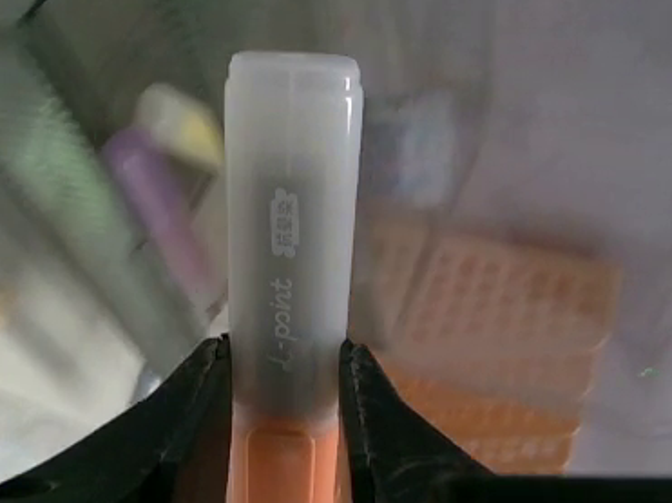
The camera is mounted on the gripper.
What's the camera depth reading for the surface at (325, 122) (cm)? Format: JSON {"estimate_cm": 12.1}
Which has the lower depth value, the surface at (189, 248) or the orange highlighter at pixel (287, 237)? Format: JSON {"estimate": "orange highlighter at pixel (287, 237)"}
Now determine: the surface at (642, 493) or the surface at (198, 402), which is farther from the camera? Format: JSON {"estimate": "surface at (198, 402)"}
